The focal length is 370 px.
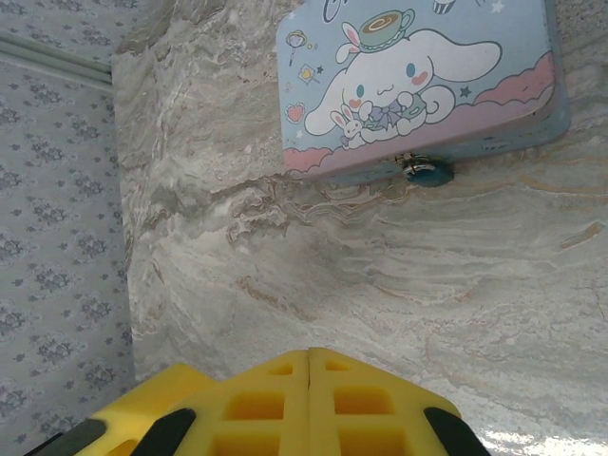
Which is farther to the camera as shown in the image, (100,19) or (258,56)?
(100,19)

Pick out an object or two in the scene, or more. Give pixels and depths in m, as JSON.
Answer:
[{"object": "light blue cartoon tin", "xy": [418, 76], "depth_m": 0.211}, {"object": "tiny teal padlock", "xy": [429, 172], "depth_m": 0.253}]

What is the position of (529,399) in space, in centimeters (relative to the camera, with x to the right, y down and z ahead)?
(14.2, 10.9, 23.3)

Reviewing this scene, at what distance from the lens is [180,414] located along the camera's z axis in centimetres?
6.2

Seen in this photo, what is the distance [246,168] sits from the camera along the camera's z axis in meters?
0.428

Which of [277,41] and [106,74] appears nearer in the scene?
[277,41]

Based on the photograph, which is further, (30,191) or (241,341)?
(30,191)

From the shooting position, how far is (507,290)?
0.244m

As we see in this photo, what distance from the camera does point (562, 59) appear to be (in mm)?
226

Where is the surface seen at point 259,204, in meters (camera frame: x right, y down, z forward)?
(-0.051, -0.025, 0.412)

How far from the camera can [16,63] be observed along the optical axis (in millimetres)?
656

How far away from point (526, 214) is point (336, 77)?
0.504ft

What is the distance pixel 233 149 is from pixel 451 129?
0.301 metres

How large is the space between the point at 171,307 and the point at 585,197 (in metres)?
0.500

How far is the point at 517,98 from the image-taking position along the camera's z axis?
6.95 inches

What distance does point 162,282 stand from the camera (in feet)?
1.824

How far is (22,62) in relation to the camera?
2.164 feet

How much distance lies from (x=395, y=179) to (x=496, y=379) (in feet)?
0.528
